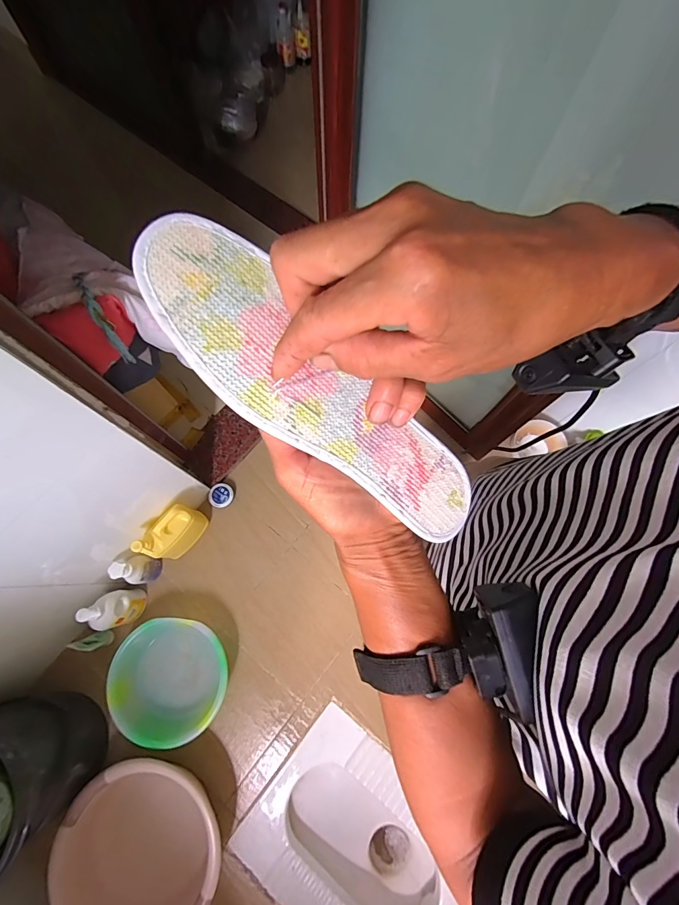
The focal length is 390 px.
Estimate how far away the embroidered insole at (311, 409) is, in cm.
21.0
